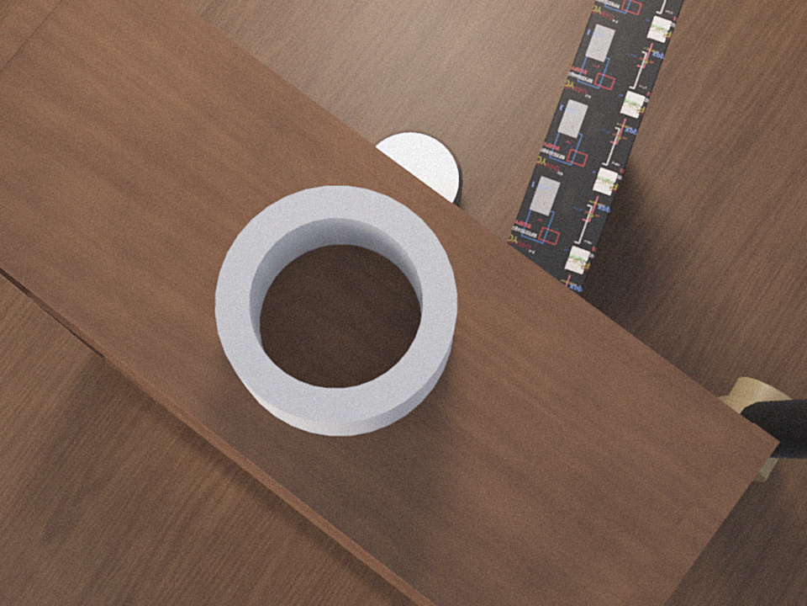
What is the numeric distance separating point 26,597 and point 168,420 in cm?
17.4

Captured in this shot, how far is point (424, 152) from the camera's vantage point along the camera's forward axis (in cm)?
120.2

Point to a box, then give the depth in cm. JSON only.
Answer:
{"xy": [593, 135], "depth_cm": 93.9}

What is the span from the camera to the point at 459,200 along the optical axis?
120.0cm

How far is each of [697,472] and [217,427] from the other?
221 mm

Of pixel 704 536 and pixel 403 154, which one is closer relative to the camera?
pixel 704 536

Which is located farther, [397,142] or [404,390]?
[397,142]

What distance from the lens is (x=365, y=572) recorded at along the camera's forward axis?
116.9cm

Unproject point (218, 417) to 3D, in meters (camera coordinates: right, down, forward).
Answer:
(-0.085, 0.053, 0.692)

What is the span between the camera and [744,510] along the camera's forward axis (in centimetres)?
117.8

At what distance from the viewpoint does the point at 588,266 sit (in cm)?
92.2

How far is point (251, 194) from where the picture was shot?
2.342 ft

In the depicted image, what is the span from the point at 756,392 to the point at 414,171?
1.055 ft

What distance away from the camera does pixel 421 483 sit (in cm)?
68.6

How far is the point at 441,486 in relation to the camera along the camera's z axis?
68.6cm

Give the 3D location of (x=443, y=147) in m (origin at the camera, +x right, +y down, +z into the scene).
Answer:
(0.032, -0.124, 1.202)

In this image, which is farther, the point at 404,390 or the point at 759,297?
the point at 759,297

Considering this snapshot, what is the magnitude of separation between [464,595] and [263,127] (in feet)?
0.786
